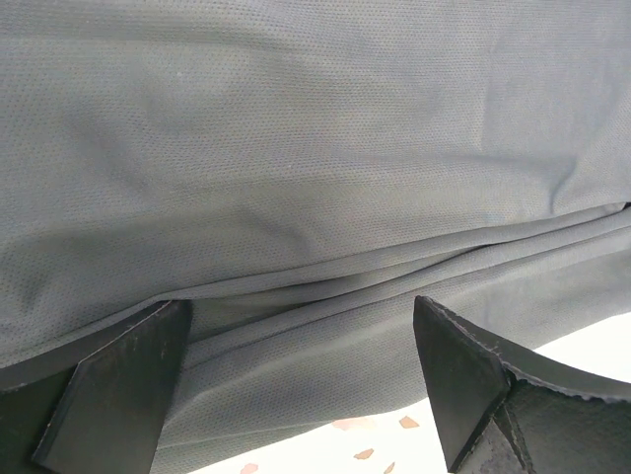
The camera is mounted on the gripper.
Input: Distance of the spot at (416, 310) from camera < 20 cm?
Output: yes
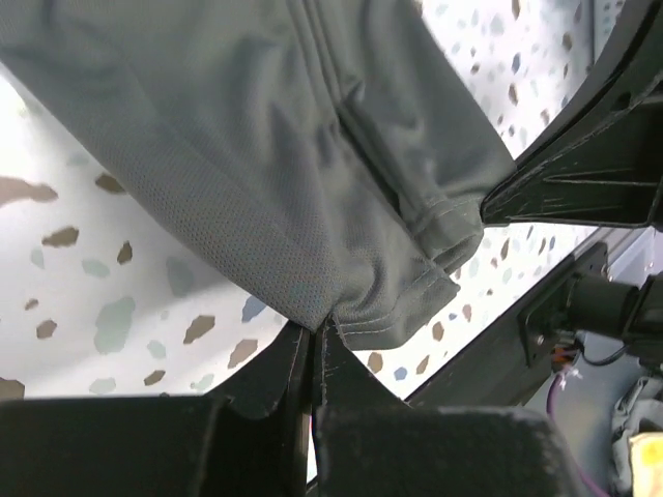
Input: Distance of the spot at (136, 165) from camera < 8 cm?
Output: no
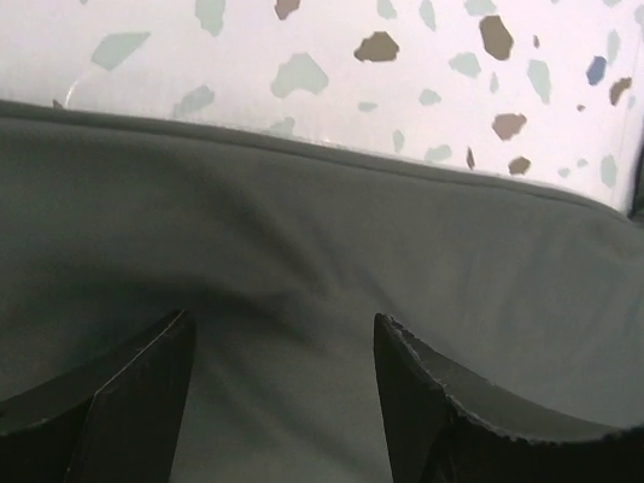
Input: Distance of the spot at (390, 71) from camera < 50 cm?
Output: yes
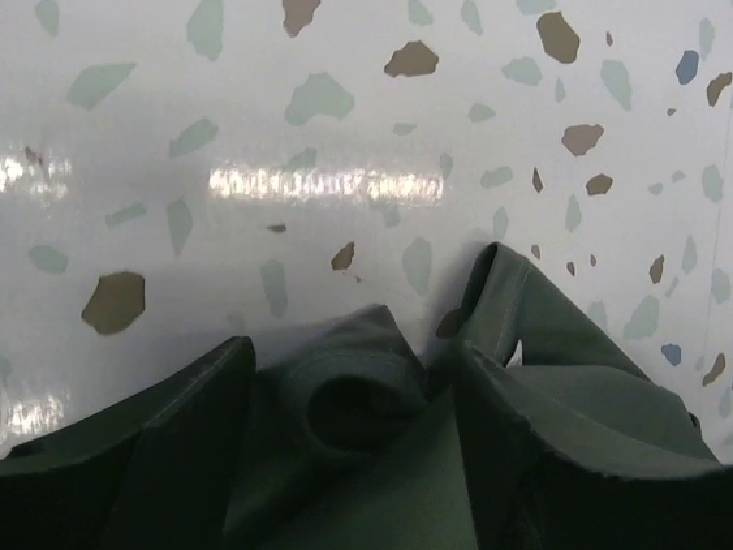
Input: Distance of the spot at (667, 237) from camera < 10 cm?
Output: no
